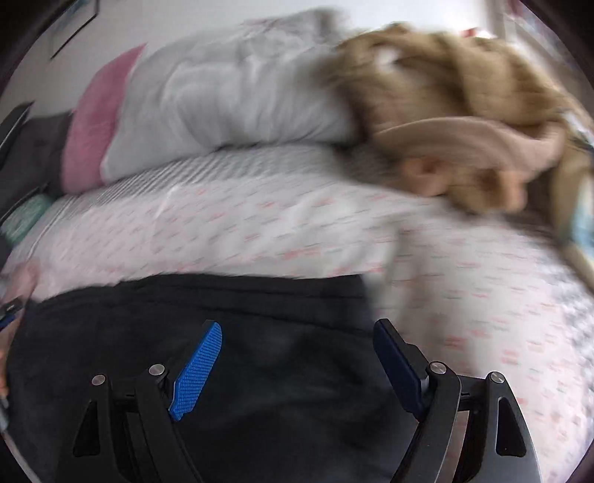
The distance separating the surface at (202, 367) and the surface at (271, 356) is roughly 11 cm.
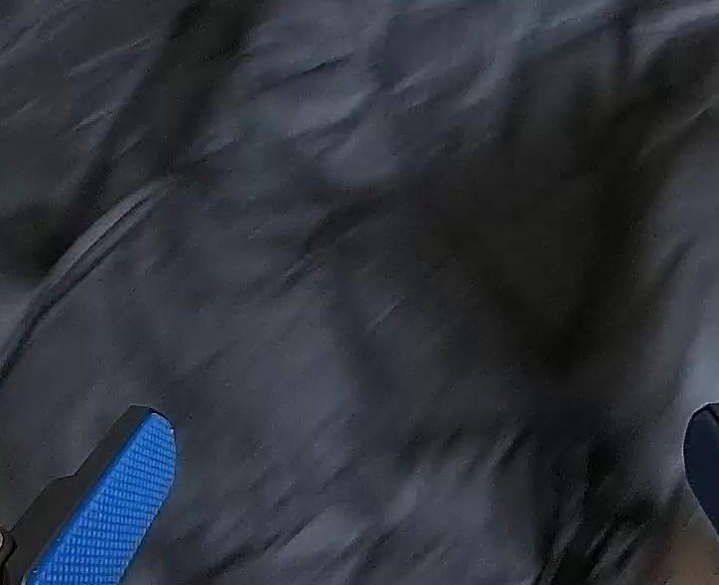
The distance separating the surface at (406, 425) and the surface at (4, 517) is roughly 15 cm.
